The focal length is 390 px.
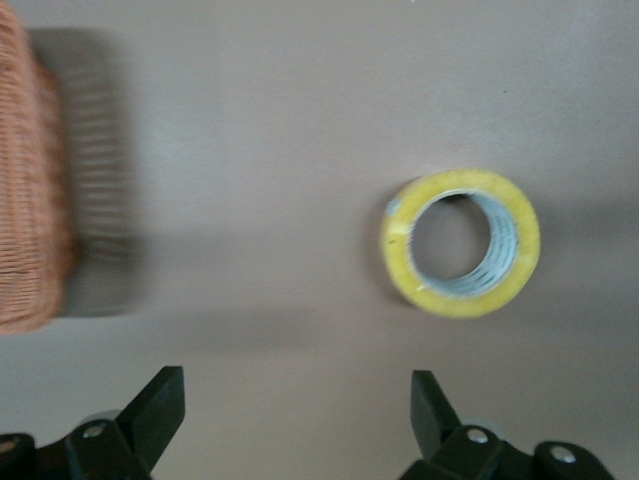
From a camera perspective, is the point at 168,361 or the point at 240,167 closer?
the point at 240,167

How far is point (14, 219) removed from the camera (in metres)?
0.339

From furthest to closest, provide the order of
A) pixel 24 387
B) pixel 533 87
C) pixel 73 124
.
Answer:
1. pixel 24 387
2. pixel 73 124
3. pixel 533 87

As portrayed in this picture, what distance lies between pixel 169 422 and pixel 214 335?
8.64 inches

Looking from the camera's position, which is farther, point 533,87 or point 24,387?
point 24,387

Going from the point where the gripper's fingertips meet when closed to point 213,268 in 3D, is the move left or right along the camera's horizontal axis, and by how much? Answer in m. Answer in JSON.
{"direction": "left", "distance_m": 0.087}

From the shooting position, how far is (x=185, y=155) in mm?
329

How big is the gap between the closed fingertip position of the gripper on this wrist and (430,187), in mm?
174

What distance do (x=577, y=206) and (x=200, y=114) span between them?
323mm

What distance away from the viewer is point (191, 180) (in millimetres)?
332

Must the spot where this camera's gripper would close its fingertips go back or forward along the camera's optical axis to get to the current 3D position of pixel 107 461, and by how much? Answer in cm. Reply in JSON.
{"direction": "back", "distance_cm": 7.2}

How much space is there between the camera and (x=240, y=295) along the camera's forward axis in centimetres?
34.5

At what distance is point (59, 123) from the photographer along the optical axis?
1.073 feet

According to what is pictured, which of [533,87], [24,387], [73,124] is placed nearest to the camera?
[533,87]

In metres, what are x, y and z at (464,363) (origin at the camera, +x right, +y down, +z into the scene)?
(0.126, 0.105, 0.341)

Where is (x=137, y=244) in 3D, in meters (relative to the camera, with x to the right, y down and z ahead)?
(-0.164, 0.000, 0.342)

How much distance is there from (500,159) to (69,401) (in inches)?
17.80

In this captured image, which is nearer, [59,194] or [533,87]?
[533,87]

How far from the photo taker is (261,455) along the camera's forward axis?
36.6cm

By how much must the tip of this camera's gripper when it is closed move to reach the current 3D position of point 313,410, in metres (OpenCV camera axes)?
(0.001, 0.091, 0.192)

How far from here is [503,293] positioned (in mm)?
281

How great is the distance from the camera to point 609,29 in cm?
29.7

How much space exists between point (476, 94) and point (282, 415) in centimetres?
32.7

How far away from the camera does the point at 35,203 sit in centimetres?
27.5

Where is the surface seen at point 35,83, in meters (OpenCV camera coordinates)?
(-0.200, -0.112, 0.267)

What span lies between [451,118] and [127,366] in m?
0.364

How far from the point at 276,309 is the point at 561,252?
0.816ft
